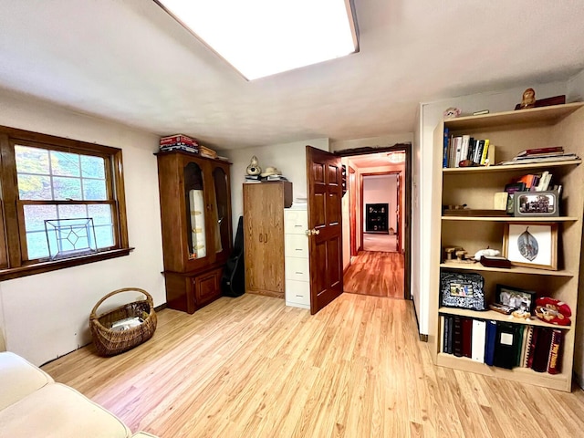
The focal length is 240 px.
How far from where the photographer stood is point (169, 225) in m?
2.86

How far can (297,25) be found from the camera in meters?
1.01

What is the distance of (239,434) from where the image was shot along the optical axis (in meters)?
1.33

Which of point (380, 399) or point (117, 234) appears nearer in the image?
point (380, 399)

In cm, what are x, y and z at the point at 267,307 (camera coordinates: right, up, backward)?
(-30, -111, -299)

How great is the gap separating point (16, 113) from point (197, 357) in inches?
93.1

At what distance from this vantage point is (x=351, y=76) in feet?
5.11

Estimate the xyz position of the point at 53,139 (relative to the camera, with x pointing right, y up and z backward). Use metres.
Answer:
(-1.99, 0.67, -1.98)

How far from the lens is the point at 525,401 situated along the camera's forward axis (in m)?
1.49

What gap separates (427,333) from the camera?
2143 millimetres

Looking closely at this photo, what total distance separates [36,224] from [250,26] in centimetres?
229

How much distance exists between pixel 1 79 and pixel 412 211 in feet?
12.2

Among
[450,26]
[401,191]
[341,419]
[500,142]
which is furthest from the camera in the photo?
[401,191]

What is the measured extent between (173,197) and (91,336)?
60.4 inches

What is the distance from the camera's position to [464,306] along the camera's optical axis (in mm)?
1808

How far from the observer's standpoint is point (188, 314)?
280 centimetres

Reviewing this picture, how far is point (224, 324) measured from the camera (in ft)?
8.40

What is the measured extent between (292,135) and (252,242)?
1544 millimetres

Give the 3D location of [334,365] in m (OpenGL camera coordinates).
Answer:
(0.34, -1.17, -1.89)

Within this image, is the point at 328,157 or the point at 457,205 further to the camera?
the point at 328,157

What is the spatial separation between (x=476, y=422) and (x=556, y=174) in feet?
5.66

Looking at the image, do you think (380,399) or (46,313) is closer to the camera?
(380,399)

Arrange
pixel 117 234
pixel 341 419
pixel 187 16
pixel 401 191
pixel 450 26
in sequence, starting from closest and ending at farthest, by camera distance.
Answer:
1. pixel 187 16
2. pixel 450 26
3. pixel 341 419
4. pixel 117 234
5. pixel 401 191
